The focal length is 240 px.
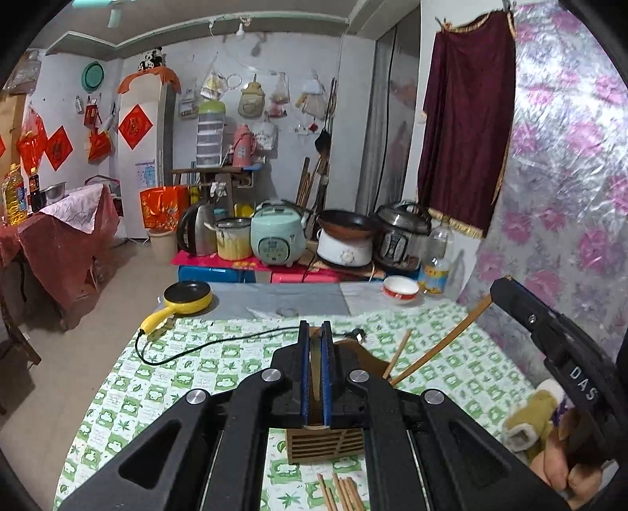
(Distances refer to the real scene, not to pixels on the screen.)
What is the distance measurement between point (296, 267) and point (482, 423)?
2.662 ft

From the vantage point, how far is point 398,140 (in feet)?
6.715

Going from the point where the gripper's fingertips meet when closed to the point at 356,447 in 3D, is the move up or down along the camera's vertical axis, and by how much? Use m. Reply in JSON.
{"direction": "down", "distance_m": 0.225}

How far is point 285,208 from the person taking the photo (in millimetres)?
901

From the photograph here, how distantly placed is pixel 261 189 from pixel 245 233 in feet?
5.119

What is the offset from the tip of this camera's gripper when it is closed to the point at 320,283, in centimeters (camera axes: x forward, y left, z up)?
(72.7, -1.9, -1.9)

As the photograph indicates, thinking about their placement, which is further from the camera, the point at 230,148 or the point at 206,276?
the point at 230,148

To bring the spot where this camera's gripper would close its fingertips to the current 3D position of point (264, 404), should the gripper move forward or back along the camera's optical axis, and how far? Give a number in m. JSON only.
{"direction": "back", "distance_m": 0.066}

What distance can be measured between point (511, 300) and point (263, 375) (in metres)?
0.147

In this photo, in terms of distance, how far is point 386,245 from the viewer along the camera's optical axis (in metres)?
0.932

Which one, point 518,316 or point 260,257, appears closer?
point 518,316

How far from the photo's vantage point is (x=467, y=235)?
31.31 inches

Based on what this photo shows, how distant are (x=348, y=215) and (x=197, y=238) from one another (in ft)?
2.138

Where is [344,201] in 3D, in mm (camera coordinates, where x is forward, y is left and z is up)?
(2274, -278, 648)

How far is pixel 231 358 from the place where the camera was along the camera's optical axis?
18.46 inches

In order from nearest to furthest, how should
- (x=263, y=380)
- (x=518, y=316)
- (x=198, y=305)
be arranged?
(x=263, y=380) < (x=518, y=316) < (x=198, y=305)

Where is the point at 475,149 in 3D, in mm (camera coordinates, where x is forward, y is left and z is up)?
(656, -582, 429)

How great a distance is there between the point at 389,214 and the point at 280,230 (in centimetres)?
45.5

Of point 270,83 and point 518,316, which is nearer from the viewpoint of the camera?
point 518,316

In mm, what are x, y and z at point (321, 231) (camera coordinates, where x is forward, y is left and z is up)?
(958, -25, 146)

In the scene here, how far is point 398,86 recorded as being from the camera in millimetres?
1784

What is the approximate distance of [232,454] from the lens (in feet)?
0.138

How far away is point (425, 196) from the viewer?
1.002 meters

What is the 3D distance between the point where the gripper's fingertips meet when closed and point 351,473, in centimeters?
30.3

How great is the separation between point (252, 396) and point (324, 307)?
0.651 meters

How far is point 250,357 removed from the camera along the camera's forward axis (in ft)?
1.575

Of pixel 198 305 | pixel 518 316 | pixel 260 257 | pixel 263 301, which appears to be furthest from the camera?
pixel 260 257
